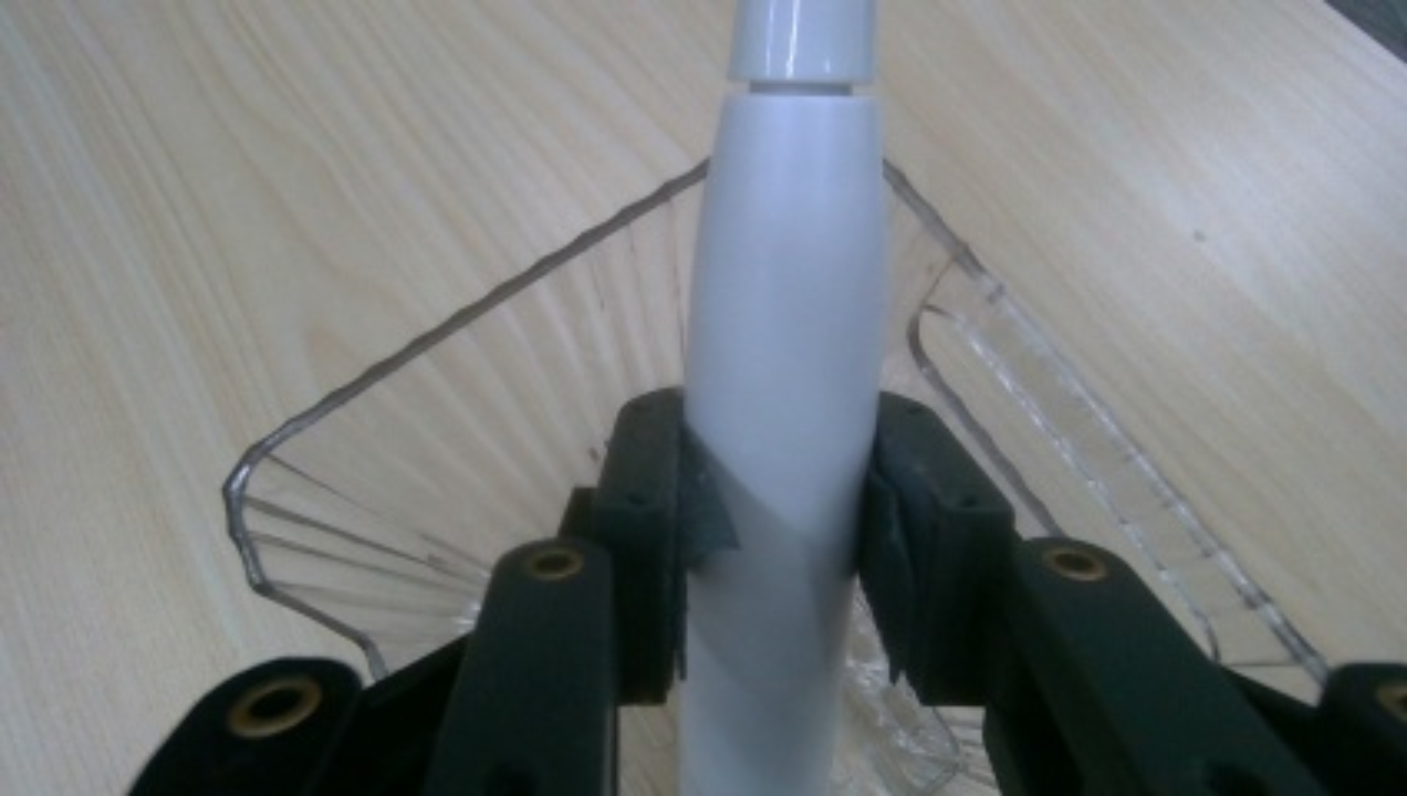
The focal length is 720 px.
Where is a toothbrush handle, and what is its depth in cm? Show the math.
Location: (784, 333)
Opposite edges: (698, 438), (867, 451)
Size in pixels = √((867 - 698)² + (451 - 438)²) = 169 px
Actual size ≈ 2.1 cm
Distance = focal length × actual size / size in pixels = 720 × 2.1 / 169 = 8.9 cm
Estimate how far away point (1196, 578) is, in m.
0.187
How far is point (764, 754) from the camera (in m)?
0.098
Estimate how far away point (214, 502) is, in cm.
19.0
